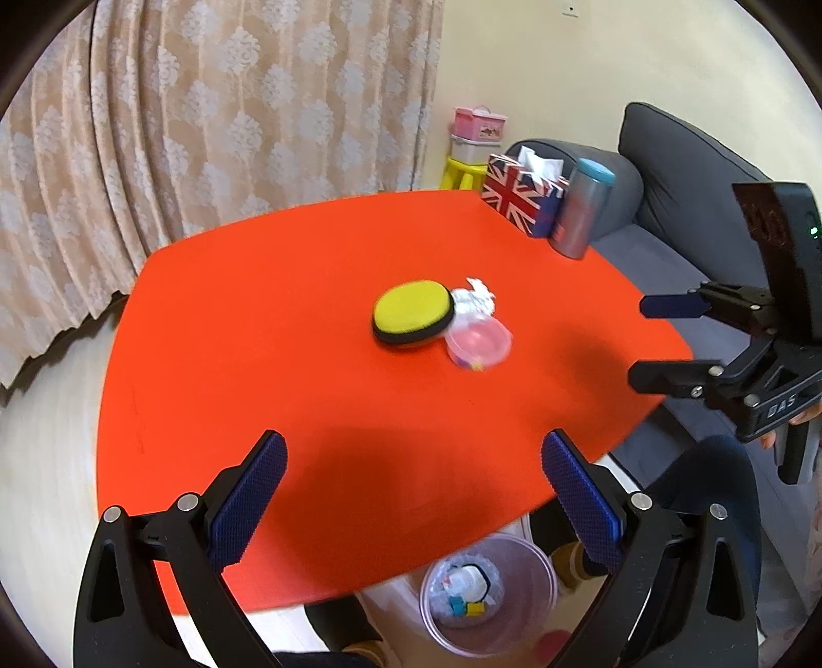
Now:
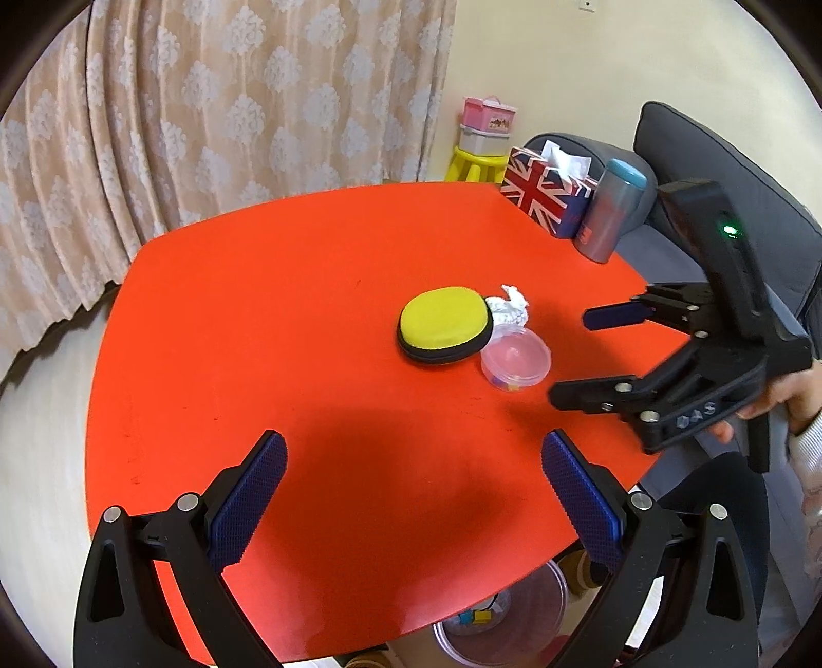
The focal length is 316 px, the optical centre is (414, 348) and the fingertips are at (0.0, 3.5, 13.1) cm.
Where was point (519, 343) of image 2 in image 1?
[483, 329]
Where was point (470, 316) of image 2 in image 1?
[433, 304]
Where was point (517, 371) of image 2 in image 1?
[479, 353]
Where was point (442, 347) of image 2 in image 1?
[407, 331]
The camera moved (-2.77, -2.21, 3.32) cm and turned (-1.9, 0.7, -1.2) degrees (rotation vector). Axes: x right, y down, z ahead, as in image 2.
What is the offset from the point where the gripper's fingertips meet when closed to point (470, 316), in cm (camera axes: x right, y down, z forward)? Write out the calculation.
Match in image 1: (433, 304)
Lens distortion: small
Without the rotation = (433, 304) rotated by (1.9, -0.7, 1.2) degrees = (430, 294)
Shift in x = 430 - 470 = -40 px
Pixels from centre = 430 - 414 = 16 px
Depth = (focal length * move right - pixels from centre * move ahead) / shift = (316 * (-2.77) - 16 * 3.32) / (-40) = (-875.32 - 53.12) / (-40) = -928.44 / (-40) = 23.2 cm
Right of the camera = (x - centre x) * depth / focal length = (470 - 414) * 23.2 / 316 = 4.1 cm
Down from the camera = (y - centre y) * depth / focal length = (316 - 348) * 23.2 / 316 = -2.3 cm
From the fingertips = (right, down, depth) - fingertips = (4.1, -2.3, 23.2) - (0.0, 3.5, 13.1) = (4.1, -5.8, 10.1) cm
Between the fingers? no
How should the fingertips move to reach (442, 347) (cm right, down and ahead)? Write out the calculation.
Match in image 1: (407, 331)
Lens distortion: small
Without the rotation = (407, 331) rotated by (1.9, -0.7, 1.2) degrees = (404, 320)
Shift in x = 404 - 442 = -38 px
Pixels from centre = 404 - 414 = -10 px
Depth = (focal length * move right - pixels from centre * move ahead) / shift = (316 * (-2.77) - (-10) * 3.32) / (-38) = (-875.32 - (-33.2)) / (-38) = -842.12 / (-38) = 22.2 cm
Right of the camera = (x - centre x) * depth / focal length = (442 - 414) * 22.2 / 316 = 2.0 cm
Down from the camera = (y - centre y) * depth / focal length = (347 - 348) * 22.2 / 316 = -0.1 cm
From the fingertips = (right, down, depth) - fingertips = (2.0, -0.1, 22.2) - (0.0, 3.5, 13.1) = (2.0, -3.6, 9.1) cm
Between the fingers? no
